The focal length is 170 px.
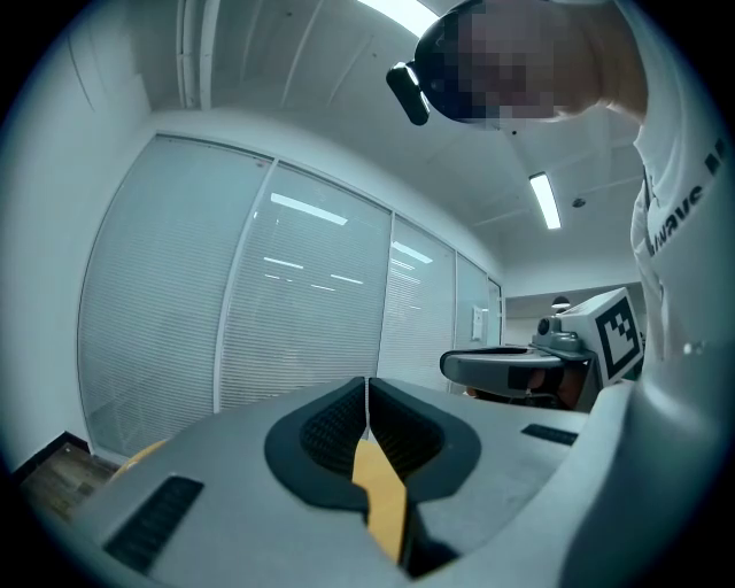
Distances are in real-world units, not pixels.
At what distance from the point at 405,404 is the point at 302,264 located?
1.16 metres

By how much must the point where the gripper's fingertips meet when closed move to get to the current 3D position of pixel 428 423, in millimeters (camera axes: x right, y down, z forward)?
(18, 0, -50)

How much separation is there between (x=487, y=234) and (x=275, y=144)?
12.398ft

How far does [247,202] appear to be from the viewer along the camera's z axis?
92.9 cm

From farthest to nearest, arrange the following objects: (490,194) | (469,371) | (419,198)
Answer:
(490,194)
(419,198)
(469,371)

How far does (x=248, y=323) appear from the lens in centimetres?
89.7

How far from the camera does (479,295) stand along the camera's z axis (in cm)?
249.2

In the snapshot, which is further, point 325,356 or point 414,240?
point 414,240

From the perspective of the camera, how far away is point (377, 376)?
1.32 meters

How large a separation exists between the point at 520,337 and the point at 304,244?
4.90 m

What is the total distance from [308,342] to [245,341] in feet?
1.28

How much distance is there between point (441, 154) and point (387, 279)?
2.12 metres

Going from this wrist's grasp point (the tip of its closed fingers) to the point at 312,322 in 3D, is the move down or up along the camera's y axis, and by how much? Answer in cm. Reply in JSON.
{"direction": "down", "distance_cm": 13.0}

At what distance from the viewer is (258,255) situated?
3.155 ft

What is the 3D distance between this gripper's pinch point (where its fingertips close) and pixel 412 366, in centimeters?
162.4

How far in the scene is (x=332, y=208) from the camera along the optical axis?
4.174 feet

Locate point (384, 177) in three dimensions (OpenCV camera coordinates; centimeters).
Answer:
(17.7, -125.2, 163.3)

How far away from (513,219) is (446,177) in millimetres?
1896

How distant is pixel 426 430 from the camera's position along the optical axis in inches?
2.36

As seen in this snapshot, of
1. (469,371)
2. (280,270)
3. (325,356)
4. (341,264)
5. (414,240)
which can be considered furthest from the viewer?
(414,240)

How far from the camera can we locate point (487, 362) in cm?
11.7

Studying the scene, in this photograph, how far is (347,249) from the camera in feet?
4.29

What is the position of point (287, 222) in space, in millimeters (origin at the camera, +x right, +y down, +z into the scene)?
(-549, -499, 1077)

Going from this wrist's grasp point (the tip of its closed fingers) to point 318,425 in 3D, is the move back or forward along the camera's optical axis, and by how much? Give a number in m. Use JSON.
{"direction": "back", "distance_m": 0.044}

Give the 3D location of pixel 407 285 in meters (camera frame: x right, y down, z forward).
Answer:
(0.374, -0.088, 1.608)

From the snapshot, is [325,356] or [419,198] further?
[419,198]

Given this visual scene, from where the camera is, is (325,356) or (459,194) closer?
(325,356)
